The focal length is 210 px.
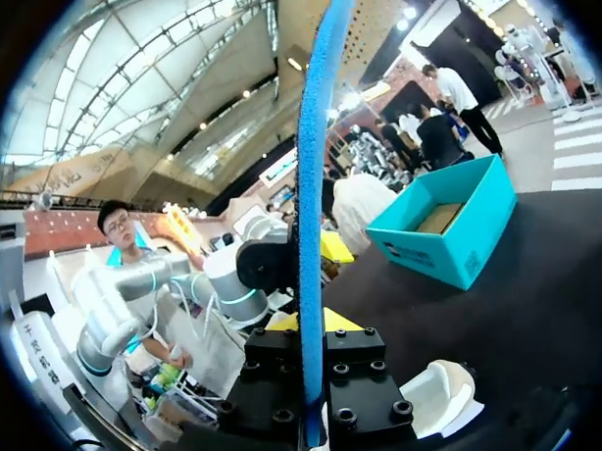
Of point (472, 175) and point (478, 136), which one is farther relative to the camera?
point (478, 136)

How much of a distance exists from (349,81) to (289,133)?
271.7 cm

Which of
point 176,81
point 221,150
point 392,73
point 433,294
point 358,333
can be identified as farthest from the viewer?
point 221,150

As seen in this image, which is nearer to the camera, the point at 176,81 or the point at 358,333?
the point at 358,333

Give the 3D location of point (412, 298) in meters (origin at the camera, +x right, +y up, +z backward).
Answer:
(0.257, -0.170, -0.409)

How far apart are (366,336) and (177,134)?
6420 millimetres

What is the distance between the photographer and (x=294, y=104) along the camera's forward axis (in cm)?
573.6

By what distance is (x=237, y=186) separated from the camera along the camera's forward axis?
703.4 cm

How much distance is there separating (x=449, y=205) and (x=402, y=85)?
5948mm

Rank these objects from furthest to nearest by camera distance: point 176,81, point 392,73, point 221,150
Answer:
1. point 221,150
2. point 392,73
3. point 176,81

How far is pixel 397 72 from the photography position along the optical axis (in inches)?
168.84

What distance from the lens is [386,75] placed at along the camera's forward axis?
446.0 cm

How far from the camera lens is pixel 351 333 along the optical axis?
7.8 cm

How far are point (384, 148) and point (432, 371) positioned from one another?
4.52 m

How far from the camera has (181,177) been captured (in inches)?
223.16

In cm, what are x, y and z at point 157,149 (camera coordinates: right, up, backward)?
(-402.3, 213.0, -444.5)

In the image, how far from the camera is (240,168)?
7.12 metres

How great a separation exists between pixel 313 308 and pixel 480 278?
418mm

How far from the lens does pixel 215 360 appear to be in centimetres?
70.0

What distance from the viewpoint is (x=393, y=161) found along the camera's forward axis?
4.11m

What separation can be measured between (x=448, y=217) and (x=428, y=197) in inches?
5.64

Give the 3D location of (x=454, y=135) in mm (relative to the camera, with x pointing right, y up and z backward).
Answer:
(1744, 1072, -1735)

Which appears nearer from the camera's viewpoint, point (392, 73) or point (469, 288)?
point (469, 288)
